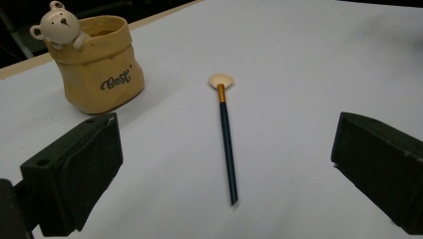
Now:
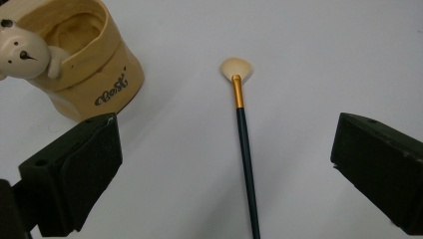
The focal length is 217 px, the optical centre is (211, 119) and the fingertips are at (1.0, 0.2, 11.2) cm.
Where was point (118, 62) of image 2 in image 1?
[126, 58]
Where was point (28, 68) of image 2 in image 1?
[62, 31]
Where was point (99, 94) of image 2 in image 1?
[106, 78]
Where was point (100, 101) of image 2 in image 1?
[105, 85]
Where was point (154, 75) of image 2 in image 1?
[152, 85]
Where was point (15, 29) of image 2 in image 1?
[63, 9]
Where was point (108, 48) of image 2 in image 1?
[121, 42]
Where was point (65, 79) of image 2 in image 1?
[84, 53]
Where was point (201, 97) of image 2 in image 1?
[190, 98]
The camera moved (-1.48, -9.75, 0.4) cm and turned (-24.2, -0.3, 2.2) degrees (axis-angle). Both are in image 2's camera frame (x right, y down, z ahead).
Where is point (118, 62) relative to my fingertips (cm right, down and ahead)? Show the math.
Match in image 1: (126, 58)
Lens distortion: small
Without the rotation = (126, 58) rotated by (24.2, 0.3, -2.2) degrees = (101, -57)
Parallax in y = -57 − 62 = -119 px
Pixels from centre = -57 − 119 = -176 px
Depth = (focal length × move down − pixels from centre × move ahead) ÷ parallax = (217 × (-9.75) − (-176) × 0.4) ÷ (-119) = (-2115.75 − (-70.4)) ÷ (-119) = -2045.35 ÷ (-119) = 17.2 cm
Right of the camera = (x − centre x) × depth ÷ focal length = (118 − 211) × 17.2 ÷ 217 = -7.4 cm
Down from the camera = (y − centre y) × depth ÷ focal length = (62 − 119) × 17.2 ÷ 217 = -4.5 cm
From the fingertips = (right, down, depth) − fingertips = (-7.4, -4.5, 17.2) − (1.0, 0.2, 11.2) = (-8.4, -4.7, 6.0) cm
Is that point where the fingertips would close? no
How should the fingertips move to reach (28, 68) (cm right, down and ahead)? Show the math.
Match in image 1: (62, 31)
Lens distortion: small
Without the rotation = (62, 31) rotated by (24.2, 0.3, -2.2) degrees = (8, -98)
Parallax in y = -98 − 68 = -166 px
Pixels from centre = -98 − 119 = -217 px
Depth = (focal length × move down − pixels from centre × move ahead) ÷ parallax = (217 × (-9.75) − (-217) × 0.4) ÷ (-166) = (-2115.75 − (-86.8)) ÷ (-166) = -2028.95 ÷ (-166) = 12.2 cm
Right of the camera = (x − centre x) × depth ÷ focal length = (28 − 211) × 12.2 ÷ 217 = -10.3 cm
Down from the camera = (y − centre y) × depth ÷ focal length = (68 − 119) × 12.2 ÷ 217 = -2.9 cm
From the fingertips = (right, down, depth) − fingertips = (-10.3, -2.9, 12.2) − (1.0, 0.2, 11.2) = (-11.3, -3.1, 1.0) cm
Is that point where the fingertips would close? no
